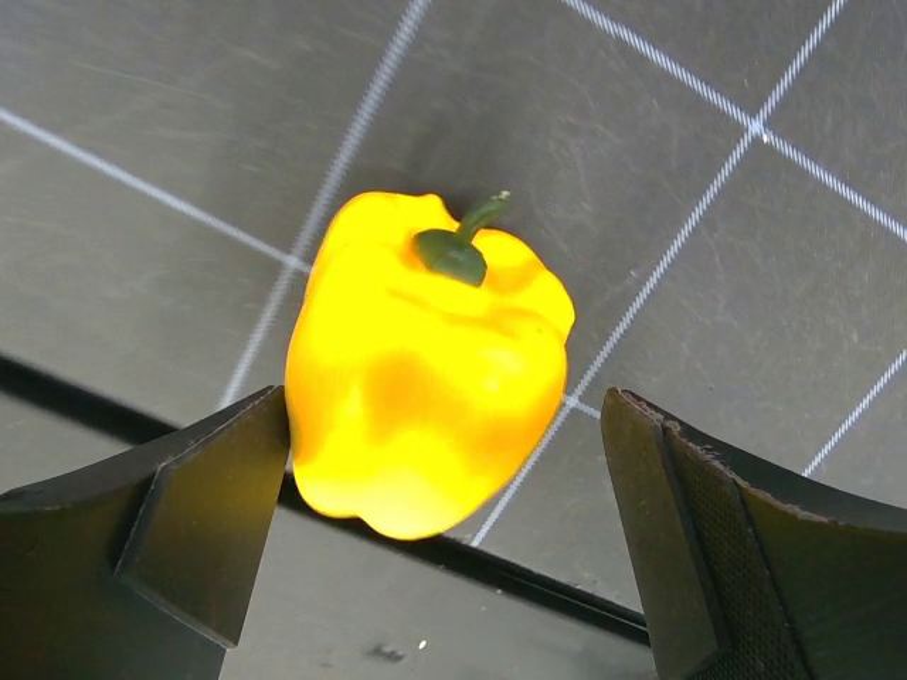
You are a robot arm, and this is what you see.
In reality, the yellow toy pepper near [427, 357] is 6 cm wide.
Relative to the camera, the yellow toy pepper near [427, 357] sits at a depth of 12 cm.
